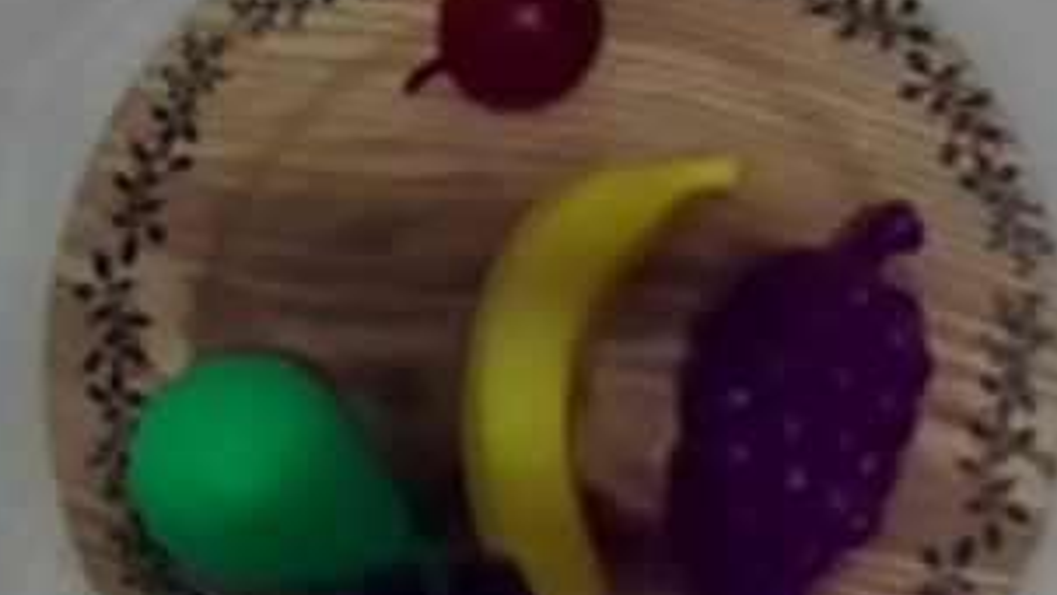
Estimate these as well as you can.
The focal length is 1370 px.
Where in the image can you see a banana?
Answer:
(551, 397)
Could you tell me whether the pear would fit into a gap 10 centimetres wide? (Y/N)
Answer:
Y.
Locate the small red fruit with one point.
Answer:
(516, 26)
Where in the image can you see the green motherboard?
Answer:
Not in frame.
Where in the image can you see a wooden board?
Answer:
(288, 222)
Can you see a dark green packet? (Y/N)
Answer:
N.
